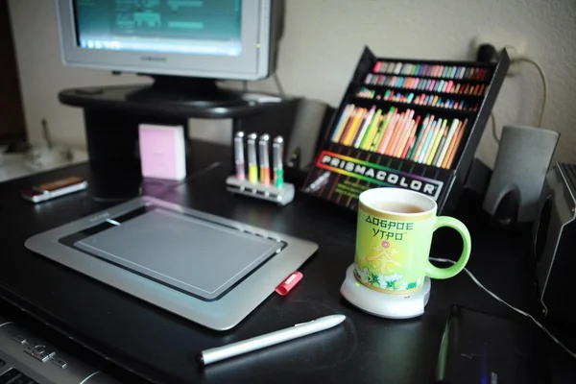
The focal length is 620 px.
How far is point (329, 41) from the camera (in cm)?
100.8
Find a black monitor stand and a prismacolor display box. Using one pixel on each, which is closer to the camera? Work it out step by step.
Black monitor stand: pixel (162, 109), depth ~ 88.1 cm
Prismacolor display box: pixel (405, 129), depth ~ 78.1 cm
Compare the depths: 78.1 < 88.1
Answer: prismacolor display box
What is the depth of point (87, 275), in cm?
66.8
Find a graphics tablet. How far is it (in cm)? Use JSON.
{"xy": [179, 257], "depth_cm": 69.8}
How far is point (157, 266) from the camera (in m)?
0.68
